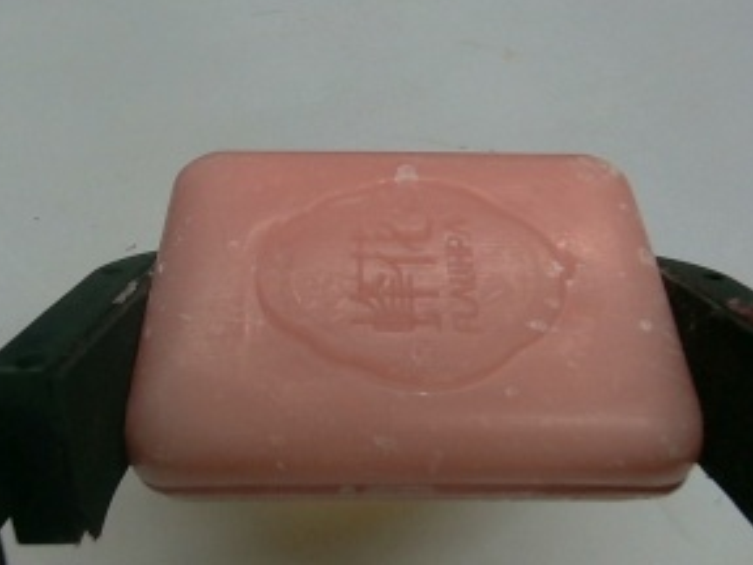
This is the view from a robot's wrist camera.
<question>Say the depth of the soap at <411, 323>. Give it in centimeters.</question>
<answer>Approximately 7.6 cm.</answer>
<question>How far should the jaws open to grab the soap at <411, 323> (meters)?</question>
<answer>Approximately 0.049 m.</answer>
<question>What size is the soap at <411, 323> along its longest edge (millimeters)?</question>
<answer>Approximately 73 mm.</answer>
